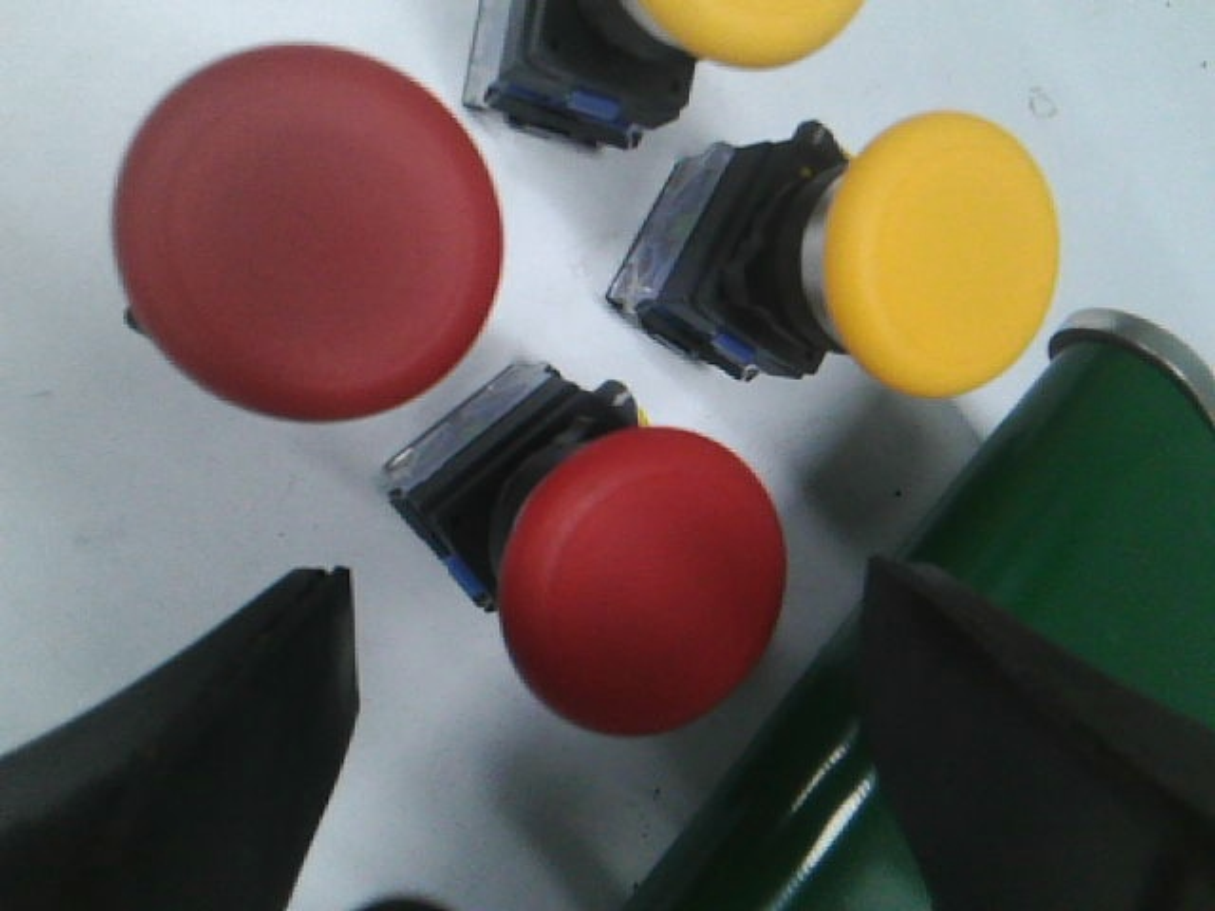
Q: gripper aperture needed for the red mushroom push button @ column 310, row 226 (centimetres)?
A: roughly 3.7 cm
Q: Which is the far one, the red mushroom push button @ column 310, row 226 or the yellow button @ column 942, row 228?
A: the yellow button
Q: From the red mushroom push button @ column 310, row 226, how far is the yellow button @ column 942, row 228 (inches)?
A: roughly 3.2 in
